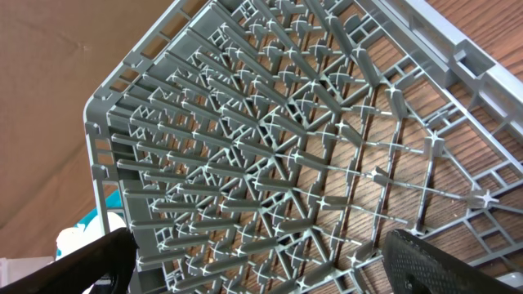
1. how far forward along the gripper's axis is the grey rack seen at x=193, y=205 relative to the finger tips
26.4 centimeters
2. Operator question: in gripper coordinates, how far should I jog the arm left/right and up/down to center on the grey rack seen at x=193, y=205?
Left: 10.4 centimeters; down: 18.4 centimeters
